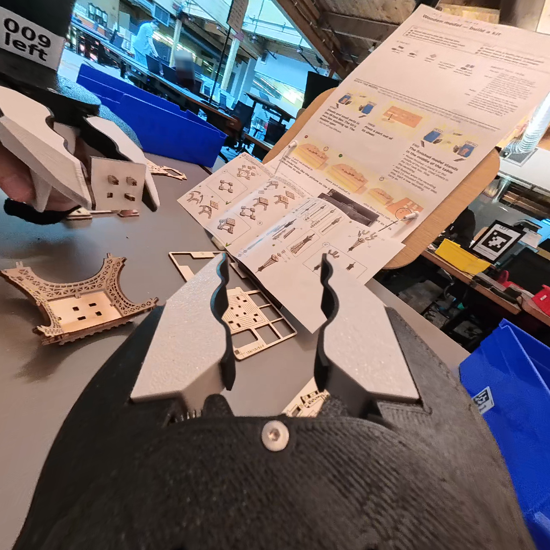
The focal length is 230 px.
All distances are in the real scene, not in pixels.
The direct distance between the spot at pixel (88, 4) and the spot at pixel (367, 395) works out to 723.5 cm.
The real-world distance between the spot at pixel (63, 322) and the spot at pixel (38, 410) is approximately 6.0 cm.
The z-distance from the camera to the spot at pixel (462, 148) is 34.2 cm.
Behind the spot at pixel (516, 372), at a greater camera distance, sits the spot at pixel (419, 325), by 20.6 cm.
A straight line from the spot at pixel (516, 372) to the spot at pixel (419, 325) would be 20.8 cm long.
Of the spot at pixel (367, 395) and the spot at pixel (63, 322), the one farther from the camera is the spot at pixel (63, 322).
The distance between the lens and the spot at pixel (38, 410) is 12.9 cm.
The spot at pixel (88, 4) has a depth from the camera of 415.6 cm.
